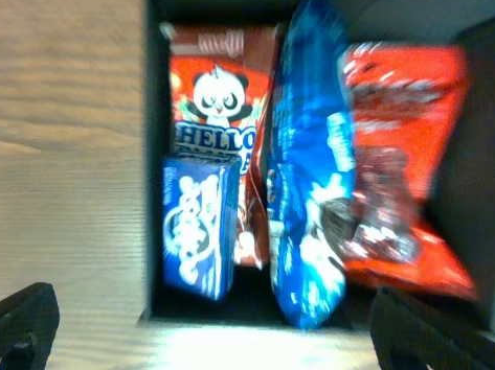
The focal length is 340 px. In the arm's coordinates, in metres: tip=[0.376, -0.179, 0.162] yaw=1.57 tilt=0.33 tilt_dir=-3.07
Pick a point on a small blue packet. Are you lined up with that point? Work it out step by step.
Small blue packet: at (200, 192)
Spot straight below the gripper: (212, 226)
Offset right in the image ≈ -0.006 m
Offset up in the image ≈ 0.018 m
Image right, in the arm's axes = (cos(yaw), sin(yaw)) = (cos(1.57), sin(1.57)) = (0.001, 1.000)
Image up, in the arm's axes = (-sin(yaw), cos(yaw)) = (-1.000, 0.001)
Move = offset right × image right + offset up × image up = -0.006 × (0.001, 1.000) + 0.018 × (-1.000, 0.001) = (-0.018, -0.006) m
New position = tip + move = (0.376, -0.179) + (-0.018, -0.006) = (0.358, -0.185) m
Length of the move = √((-0.018)² + (-0.006)²) = 0.019 m
Lined up (within 0.02 m)? 0.019 < 0.02, so yes
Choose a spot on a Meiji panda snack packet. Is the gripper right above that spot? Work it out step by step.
Meiji panda snack packet: at (223, 56)
Spot straight below the gripper: (212, 226)
Offset right in the image ≈ 0.005 m
Offset up in the image ≈ 0.089 m
Image right, in the arm's axes = (cos(yaw), sin(yaw)) = (cos(1.57), sin(1.57)) = (0.001, 1.000)
Image up, in the arm's axes = (-sin(yaw), cos(yaw)) = (-1.000, 0.001)
Move = offset right × image right + offset up × image up = 0.005 × (0.001, 1.000) + 0.089 × (-1.000, 0.001) = (-0.089, 0.005) m
New position = tip + move = (0.376, -0.179) + (-0.089, 0.005) = (0.287, -0.174) m
Length of the move = √((-0.089)² + 0.005²) = 0.089 m
Lined up (within 0.02 m)? 0.089 ≥ 0.02, so no
